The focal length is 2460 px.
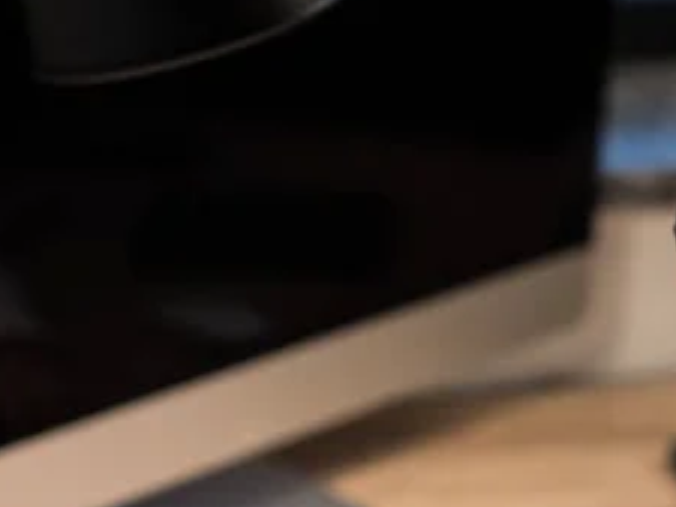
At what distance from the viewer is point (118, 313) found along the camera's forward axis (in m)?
1.56

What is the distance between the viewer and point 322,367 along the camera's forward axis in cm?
169

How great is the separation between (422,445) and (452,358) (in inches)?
3.7

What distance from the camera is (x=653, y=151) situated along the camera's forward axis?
78.9 inches

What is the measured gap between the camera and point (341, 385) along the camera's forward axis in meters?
1.71

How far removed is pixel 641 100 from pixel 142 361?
69 centimetres

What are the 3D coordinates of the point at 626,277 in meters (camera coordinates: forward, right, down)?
(1.99, 0.23, 0.02)

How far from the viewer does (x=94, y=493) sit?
1.58 metres

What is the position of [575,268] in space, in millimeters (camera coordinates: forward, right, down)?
(1861, 179, 11)

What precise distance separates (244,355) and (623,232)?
0.45 metres

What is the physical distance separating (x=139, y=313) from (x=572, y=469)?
0.40m

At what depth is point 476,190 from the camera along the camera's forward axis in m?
1.75

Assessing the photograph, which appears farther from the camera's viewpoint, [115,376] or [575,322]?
[575,322]

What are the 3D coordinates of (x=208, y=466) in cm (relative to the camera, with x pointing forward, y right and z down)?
(165, -9, 14)

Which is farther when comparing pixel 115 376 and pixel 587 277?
pixel 587 277

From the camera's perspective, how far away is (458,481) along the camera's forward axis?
178 centimetres

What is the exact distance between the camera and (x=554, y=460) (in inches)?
71.7

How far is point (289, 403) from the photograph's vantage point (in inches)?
66.2

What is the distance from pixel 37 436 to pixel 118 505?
0.15m

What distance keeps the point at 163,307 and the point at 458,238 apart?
0.27 m
